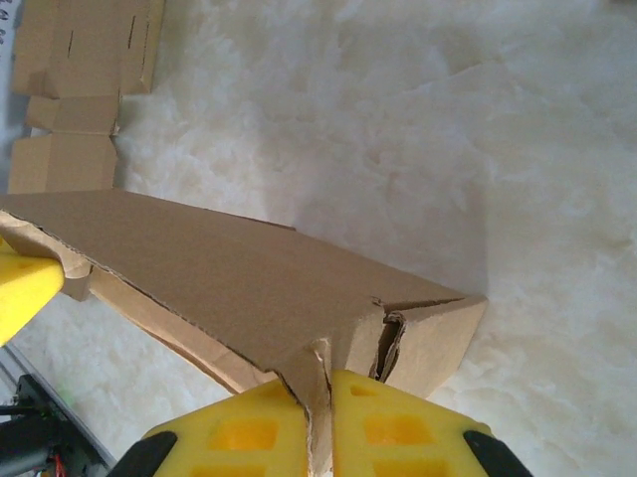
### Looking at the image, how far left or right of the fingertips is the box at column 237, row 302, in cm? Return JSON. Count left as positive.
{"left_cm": 1.9}

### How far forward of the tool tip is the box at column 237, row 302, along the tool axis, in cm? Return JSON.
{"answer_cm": 0.6}

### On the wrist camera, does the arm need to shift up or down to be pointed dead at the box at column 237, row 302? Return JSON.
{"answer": "up"}

